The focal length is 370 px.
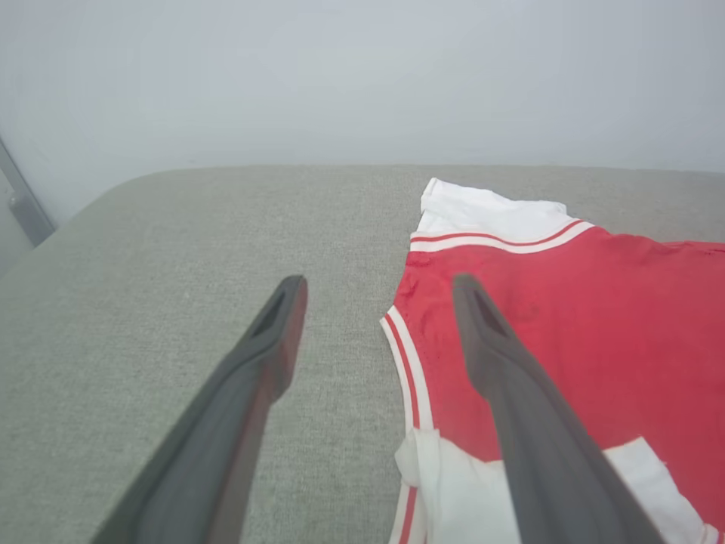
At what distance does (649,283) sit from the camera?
266 mm

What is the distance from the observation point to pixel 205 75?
0.583m

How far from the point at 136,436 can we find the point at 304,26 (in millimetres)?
543

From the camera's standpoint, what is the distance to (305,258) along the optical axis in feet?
1.035

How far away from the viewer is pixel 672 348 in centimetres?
22.6

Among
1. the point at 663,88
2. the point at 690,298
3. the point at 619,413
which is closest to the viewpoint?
the point at 619,413

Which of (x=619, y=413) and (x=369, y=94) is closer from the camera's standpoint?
(x=619, y=413)

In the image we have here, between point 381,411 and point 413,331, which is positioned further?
point 413,331

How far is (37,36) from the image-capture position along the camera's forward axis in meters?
0.561

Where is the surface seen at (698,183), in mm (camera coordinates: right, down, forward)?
(400, -105, 398)

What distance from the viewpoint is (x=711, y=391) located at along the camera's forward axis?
0.670 ft

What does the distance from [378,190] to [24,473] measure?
0.347 metres

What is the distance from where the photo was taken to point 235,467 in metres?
0.066

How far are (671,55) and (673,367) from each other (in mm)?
555

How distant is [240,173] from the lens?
1.545 feet

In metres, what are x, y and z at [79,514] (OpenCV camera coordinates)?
(-0.140, 0.120, 0.189)

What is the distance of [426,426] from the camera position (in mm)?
203

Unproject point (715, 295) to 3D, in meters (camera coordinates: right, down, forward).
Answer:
(0.268, 0.018, 0.255)

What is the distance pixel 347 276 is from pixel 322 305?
0.114 feet

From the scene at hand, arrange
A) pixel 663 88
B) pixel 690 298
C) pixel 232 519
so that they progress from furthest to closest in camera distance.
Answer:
1. pixel 663 88
2. pixel 690 298
3. pixel 232 519

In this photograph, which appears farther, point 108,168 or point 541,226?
point 108,168

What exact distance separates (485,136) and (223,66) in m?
0.429

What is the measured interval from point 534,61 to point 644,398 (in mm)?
515
